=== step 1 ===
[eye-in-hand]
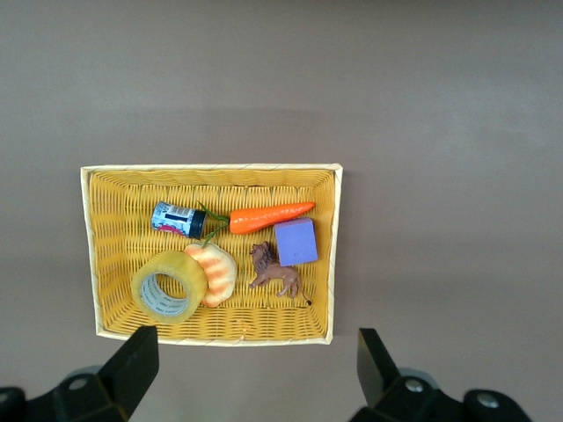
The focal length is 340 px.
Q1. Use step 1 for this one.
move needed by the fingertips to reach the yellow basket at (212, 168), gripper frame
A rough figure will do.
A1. 9 centimeters left, 8 centimeters up, 35 centimeters forward

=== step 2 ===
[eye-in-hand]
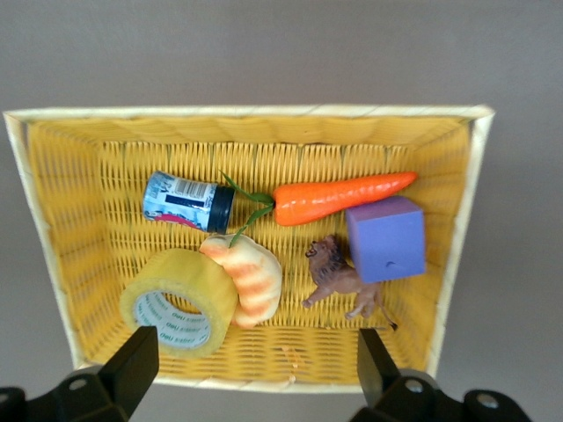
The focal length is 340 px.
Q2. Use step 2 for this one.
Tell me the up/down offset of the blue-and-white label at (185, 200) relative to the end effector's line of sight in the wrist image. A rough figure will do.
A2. 5 centimeters up

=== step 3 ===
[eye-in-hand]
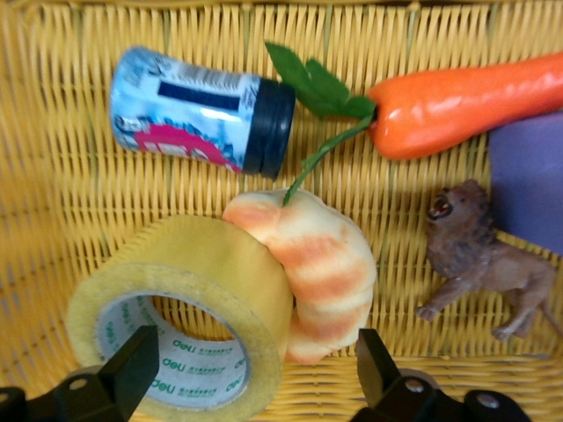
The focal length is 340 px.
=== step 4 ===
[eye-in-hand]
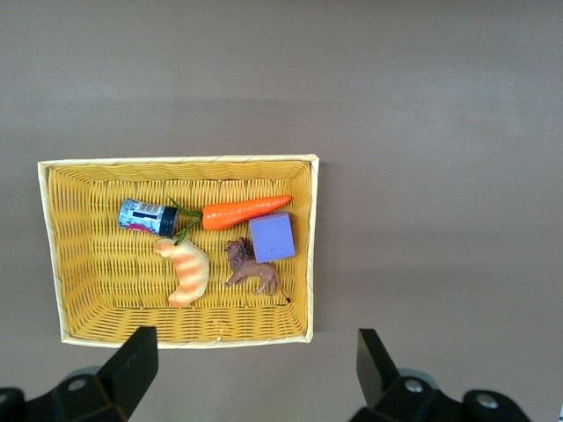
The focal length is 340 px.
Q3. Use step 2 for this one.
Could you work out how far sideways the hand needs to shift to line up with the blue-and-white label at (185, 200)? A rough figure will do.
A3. 8 centimeters left

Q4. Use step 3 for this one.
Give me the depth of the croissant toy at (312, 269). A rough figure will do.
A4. approx. 18 centimeters

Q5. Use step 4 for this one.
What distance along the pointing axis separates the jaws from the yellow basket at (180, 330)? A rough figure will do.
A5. approx. 36 centimeters

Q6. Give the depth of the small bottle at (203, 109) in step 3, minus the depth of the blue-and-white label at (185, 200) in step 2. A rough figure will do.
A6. -16 centimeters

